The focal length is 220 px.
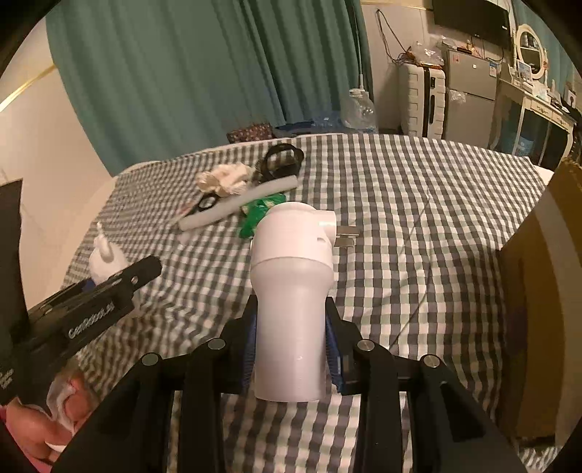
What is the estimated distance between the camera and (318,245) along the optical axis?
0.313 feet

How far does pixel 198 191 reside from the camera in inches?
15.23

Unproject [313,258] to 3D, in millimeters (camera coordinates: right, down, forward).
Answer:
(9, 6, 90)

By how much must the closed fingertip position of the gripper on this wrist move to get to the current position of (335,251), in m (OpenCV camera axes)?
(0.047, -0.027, 0.111)

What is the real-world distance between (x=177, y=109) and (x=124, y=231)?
2.887ft

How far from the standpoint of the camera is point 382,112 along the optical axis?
1.56 m

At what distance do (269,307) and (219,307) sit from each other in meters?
0.17

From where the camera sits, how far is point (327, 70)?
145.9cm

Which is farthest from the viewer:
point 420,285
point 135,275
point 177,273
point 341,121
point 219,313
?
point 341,121

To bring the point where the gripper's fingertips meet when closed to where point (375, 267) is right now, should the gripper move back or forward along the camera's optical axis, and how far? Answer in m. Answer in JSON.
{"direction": "forward", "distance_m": 0.087}

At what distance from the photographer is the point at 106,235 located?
39.4 centimetres

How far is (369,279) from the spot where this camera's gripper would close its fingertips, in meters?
0.11

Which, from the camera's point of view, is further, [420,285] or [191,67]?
[191,67]

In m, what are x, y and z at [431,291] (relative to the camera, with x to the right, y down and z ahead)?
(0.137, 0.047, 0.184)

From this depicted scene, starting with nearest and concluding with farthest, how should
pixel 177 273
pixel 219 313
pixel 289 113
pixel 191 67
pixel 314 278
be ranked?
pixel 314 278, pixel 219 313, pixel 177 273, pixel 191 67, pixel 289 113

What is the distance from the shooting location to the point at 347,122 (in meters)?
1.30

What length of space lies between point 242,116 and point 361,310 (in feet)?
5.75

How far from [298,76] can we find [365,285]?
2016 millimetres

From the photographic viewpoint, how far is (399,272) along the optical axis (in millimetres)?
206

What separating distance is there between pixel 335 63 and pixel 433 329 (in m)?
2.00

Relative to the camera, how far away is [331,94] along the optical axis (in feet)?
5.35

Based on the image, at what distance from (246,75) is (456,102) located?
1586mm

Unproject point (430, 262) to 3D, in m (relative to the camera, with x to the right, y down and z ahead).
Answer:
(0.146, 0.020, 0.202)

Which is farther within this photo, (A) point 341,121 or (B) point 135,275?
(A) point 341,121

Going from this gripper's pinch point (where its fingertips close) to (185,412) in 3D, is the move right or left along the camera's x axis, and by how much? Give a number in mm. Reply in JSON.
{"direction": "left", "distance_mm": 29}

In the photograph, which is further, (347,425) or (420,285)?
(420,285)

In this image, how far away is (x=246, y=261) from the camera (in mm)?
259
